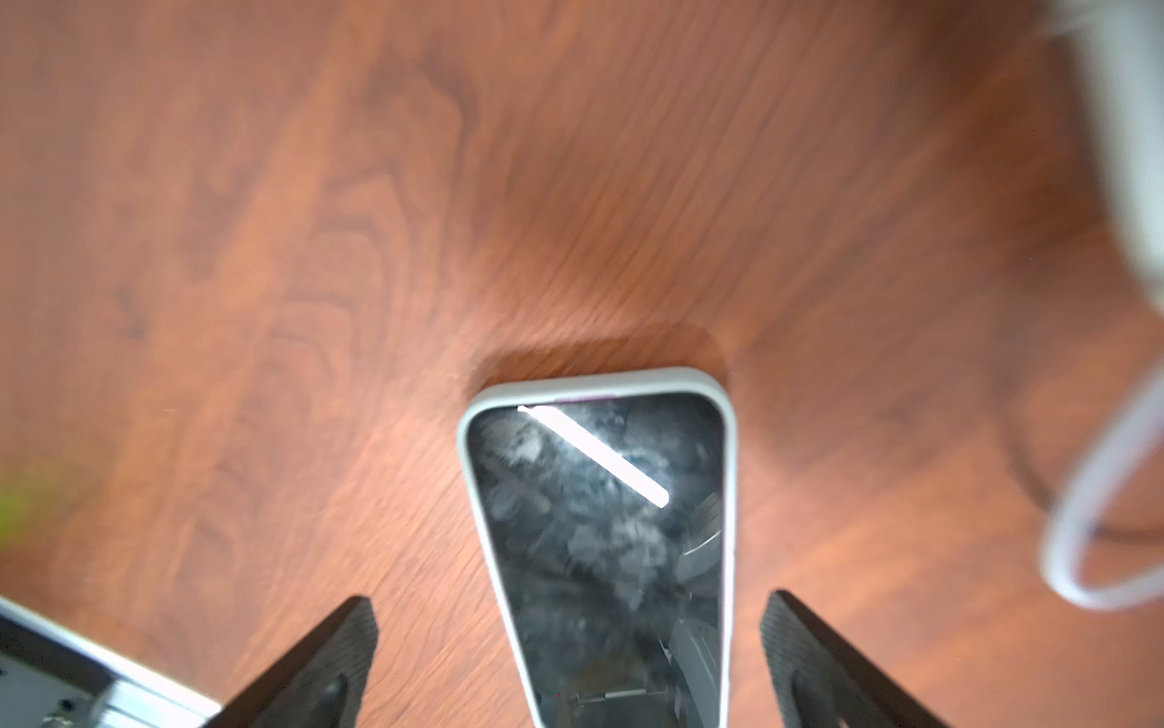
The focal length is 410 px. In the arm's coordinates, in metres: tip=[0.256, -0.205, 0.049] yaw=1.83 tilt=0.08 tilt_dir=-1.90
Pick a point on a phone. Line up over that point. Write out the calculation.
Phone: pixel (598, 535)
Spot straight below the gripper: (579, 514)
Gap right in the picture ≈ 0.006 m
Gap up in the picture ≈ -0.007 m
Picture right, in the arm's axes = (cos(yaw), sin(yaw)) = (cos(1.83), sin(1.83)) = (-0.256, 0.967)
Picture up, in the arm's axes = (-sin(yaw), cos(yaw)) = (-0.967, -0.256)
Move = gap right * picture right + gap up * picture up = 0.006 * (-0.256, 0.967) + (-0.007) * (-0.967, -0.256) = (0.005, 0.008) m
Goal = tip + move = (0.256, -0.205) + (0.005, 0.008) = (0.261, -0.197) m
Distance to move = sqrt(0.005^2 + 0.008^2) = 0.009 m
Lined up already (within 0.02 m)? 0.009 < 0.02, so yes
